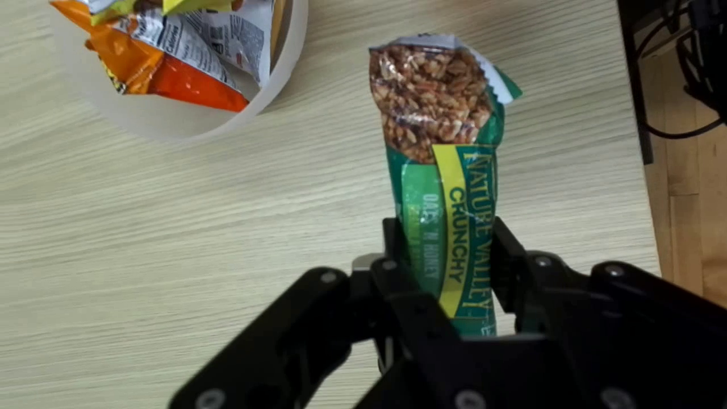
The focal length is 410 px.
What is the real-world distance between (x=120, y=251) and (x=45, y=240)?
0.101 m

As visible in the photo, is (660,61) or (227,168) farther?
(660,61)

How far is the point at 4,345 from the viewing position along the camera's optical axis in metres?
0.506

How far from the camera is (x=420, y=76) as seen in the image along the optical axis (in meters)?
0.145

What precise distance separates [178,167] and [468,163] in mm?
342

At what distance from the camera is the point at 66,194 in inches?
17.55

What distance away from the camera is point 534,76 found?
0.318m

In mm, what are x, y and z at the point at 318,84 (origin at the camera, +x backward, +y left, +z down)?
(-360, 42, -100)

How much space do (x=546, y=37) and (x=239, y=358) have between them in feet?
1.040

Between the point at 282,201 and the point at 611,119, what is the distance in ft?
0.917

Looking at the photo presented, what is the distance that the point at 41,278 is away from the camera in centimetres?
47.5

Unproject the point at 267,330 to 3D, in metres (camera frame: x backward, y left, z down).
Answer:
(-0.097, 0.023, 0.031)

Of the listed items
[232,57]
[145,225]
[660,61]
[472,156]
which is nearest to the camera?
[472,156]

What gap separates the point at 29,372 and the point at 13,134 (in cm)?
28.7

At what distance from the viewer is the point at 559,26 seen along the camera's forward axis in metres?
0.309

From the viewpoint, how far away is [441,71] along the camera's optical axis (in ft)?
0.472

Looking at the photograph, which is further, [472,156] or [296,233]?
[296,233]

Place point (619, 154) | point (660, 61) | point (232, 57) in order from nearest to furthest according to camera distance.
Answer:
1. point (619, 154)
2. point (232, 57)
3. point (660, 61)

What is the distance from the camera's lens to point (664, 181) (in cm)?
93.1

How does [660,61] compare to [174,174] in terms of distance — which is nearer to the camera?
[174,174]

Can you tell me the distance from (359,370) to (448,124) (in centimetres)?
31.5

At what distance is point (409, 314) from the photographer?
94 millimetres

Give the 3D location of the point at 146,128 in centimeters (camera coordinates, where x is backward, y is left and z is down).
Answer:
(-32.1, 17.1, -5.5)
